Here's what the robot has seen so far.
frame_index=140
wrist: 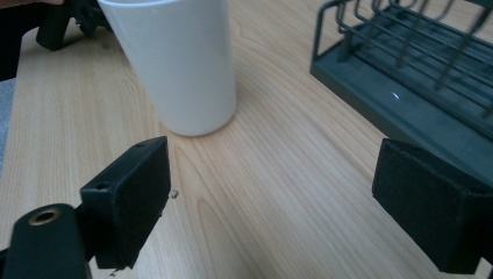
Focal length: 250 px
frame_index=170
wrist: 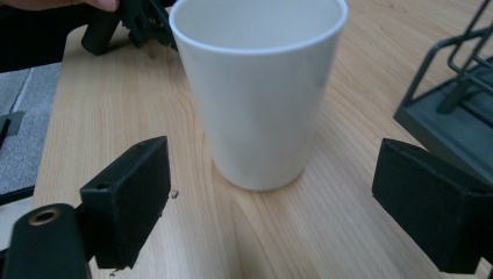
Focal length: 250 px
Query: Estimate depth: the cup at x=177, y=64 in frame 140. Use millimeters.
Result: Maybe 147 millimetres.
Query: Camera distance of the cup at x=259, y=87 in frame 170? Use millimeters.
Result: Looks like 97 millimetres.
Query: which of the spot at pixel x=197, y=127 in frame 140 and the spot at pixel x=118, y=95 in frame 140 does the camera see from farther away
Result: The spot at pixel x=118, y=95 in frame 140 is deeper.
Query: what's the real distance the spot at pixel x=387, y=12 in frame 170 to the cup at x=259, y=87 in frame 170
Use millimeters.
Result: Roughly 307 millimetres in a straight line.
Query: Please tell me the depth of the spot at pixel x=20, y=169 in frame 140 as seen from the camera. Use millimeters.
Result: The camera is 193 millimetres from the spot at pixel x=20, y=169 in frame 140.
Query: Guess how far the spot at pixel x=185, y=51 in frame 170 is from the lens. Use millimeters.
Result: Around 96 millimetres.
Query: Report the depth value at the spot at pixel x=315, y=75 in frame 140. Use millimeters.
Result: About 232 millimetres.
